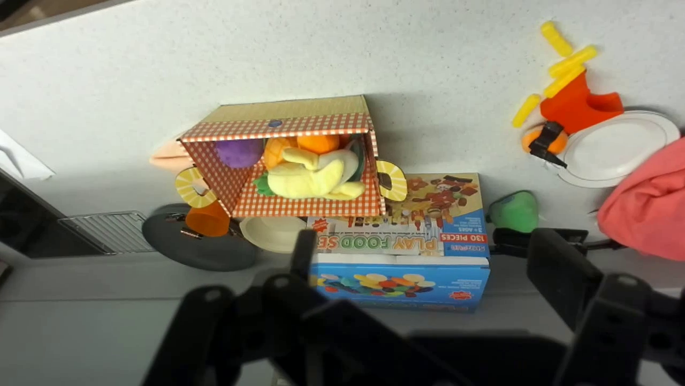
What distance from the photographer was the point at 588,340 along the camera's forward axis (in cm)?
8.4

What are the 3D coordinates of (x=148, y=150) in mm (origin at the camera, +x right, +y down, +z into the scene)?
(-351, -77, 705)

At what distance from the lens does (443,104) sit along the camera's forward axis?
55.6 cm

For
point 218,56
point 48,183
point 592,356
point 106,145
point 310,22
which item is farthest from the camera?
point 48,183

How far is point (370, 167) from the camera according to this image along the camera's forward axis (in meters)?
0.59

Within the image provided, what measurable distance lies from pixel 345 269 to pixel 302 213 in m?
0.11

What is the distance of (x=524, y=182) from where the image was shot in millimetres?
659

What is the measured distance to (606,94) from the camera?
0.52 m

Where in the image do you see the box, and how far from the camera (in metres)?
(396,243), 0.584 metres

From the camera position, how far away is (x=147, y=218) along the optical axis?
894 millimetres

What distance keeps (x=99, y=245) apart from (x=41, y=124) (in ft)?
1.49

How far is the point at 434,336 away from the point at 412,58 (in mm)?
462

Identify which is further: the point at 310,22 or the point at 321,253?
the point at 321,253

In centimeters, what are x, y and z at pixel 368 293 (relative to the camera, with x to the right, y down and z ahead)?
(4.2, 16.9, 66.6)

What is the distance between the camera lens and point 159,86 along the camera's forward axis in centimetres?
58.4

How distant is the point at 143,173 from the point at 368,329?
0.79m

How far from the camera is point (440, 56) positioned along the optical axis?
49.9 cm

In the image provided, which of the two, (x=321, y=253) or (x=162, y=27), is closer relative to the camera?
(x=162, y=27)
